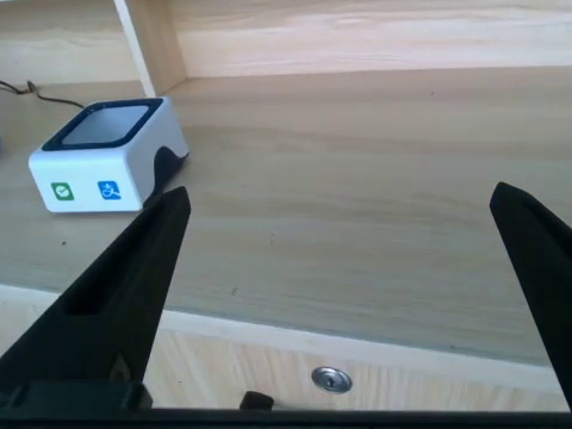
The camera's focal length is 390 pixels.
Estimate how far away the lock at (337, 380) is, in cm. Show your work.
Actual size ≈ 2.4 cm
Edge pixels: (312, 376), (352, 383)
Size in the image = √((352 − 312)² + (383 − 376)²) = 41 px
Depth = focal length × actual size / size in the image = 390 × 2.4 / 41 = 22.8 cm
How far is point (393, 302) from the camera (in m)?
0.230
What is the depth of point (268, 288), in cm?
25.0
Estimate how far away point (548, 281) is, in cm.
9.4
